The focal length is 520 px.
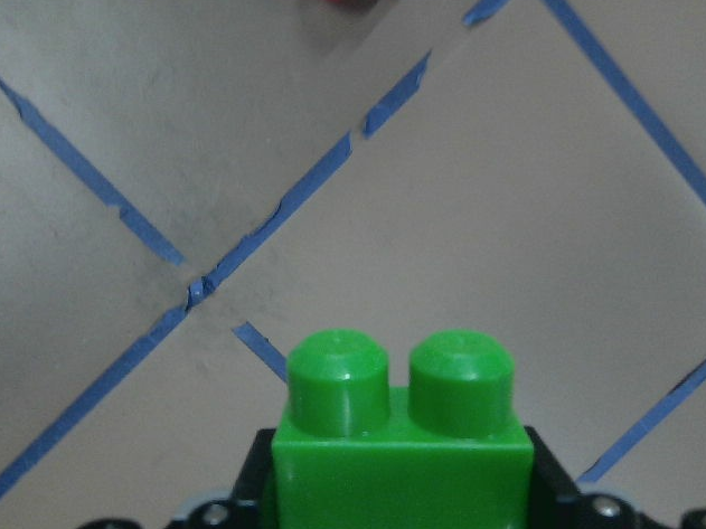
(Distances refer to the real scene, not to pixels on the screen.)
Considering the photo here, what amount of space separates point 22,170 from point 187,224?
89mm

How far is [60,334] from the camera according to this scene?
28.4 centimetres

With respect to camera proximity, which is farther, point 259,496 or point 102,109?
point 102,109

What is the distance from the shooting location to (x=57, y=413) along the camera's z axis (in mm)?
289

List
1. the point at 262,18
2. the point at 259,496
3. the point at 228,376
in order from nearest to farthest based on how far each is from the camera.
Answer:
the point at 259,496
the point at 262,18
the point at 228,376

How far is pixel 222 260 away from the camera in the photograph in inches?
11.10

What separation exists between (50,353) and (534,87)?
300 mm

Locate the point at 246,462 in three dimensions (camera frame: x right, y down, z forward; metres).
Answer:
(-0.027, 0.051, 0.133)

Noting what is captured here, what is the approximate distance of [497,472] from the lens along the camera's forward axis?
0.13 m

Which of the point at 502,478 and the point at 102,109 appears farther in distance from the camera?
the point at 102,109

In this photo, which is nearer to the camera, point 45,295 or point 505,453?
point 505,453

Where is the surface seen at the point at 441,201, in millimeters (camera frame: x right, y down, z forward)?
(48, -34, 282)

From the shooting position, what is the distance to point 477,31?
0.27m

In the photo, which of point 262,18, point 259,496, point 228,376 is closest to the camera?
point 259,496

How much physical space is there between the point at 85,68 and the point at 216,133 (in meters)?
0.07

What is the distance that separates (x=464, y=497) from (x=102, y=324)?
227 millimetres

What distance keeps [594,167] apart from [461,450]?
211mm

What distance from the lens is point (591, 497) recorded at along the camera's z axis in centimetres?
11.2

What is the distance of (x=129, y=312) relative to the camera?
0.28 meters

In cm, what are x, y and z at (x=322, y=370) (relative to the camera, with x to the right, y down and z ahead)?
(-0.8, 2.7, 13.1)

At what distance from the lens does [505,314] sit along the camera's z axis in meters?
0.29

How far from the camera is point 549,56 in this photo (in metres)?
0.27

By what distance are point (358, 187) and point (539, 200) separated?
0.328 ft
